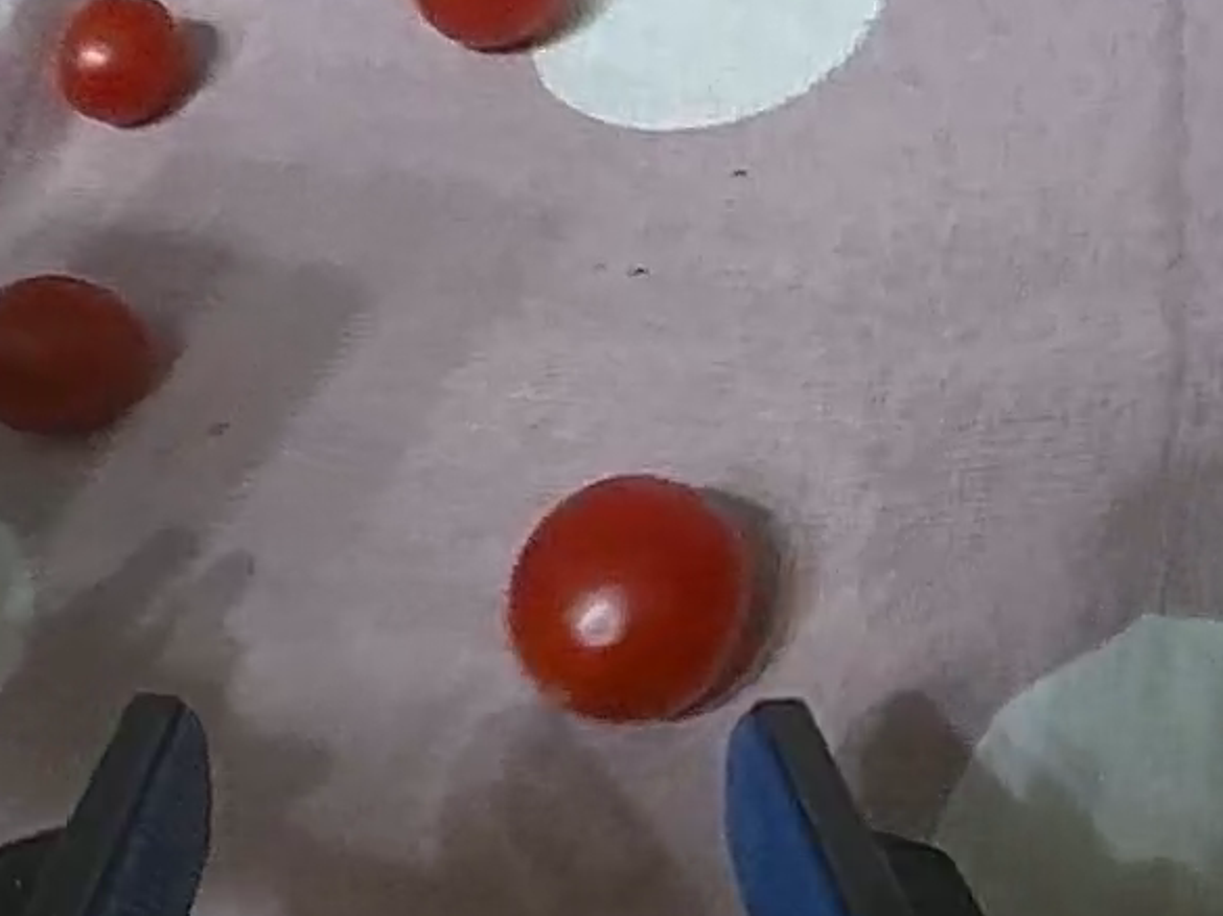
Width across the round fruit at (628,603), please. Measure in centimeters. Digits only. 2.9
I want to know how far the round fruit at (628,603) is from the camera. Measure in centimeters. Digits only. 14.4
